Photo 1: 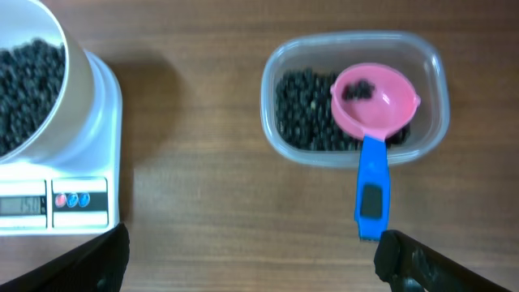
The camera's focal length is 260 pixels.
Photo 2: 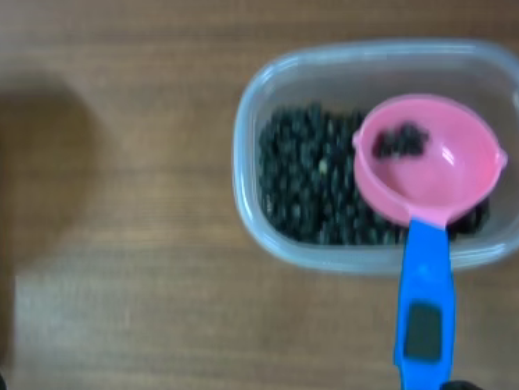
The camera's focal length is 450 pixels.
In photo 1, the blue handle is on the right.
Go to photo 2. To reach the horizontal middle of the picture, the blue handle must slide left.
